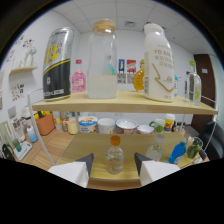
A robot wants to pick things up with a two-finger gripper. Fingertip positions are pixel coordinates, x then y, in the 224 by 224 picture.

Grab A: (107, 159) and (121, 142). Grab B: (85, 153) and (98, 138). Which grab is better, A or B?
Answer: A

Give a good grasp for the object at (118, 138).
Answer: [[105, 149], [124, 150]]

